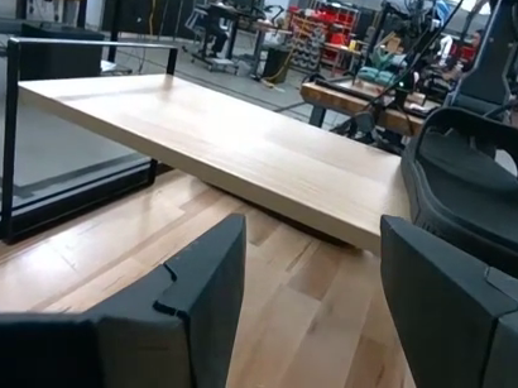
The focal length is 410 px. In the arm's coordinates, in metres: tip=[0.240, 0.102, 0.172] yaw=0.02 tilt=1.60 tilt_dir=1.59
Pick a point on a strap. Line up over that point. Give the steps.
Strap: pixel (454, 118)
Spot straight below the gripper: below the image
Gap right in the image ≈ 0.129 m
Gap up in the image ≈ 0.225 m
Image right, in the arm's axes = (cos(yaw), sin(yaw)) = (cos(0.02), sin(0.02)) = (1.000, 0.020)
Image up, in the arm's axes = (-sin(yaw), cos(yaw)) = (-0.020, 1.000)
Move = gap right * image right + gap up * image up = 0.129 * (1.000, 0.020) + 0.225 * (-0.020, 1.000) = (0.124, 0.228) m
Target = tip + move = (0.240, 0.102) + (0.124, 0.228) = (0.364, 0.330) m
Length of the move = sqrt(0.124^2 + 0.228^2) = 0.260 m
Lined up before the move (within 0.02 m)? 0.260 >= 0.02, so no
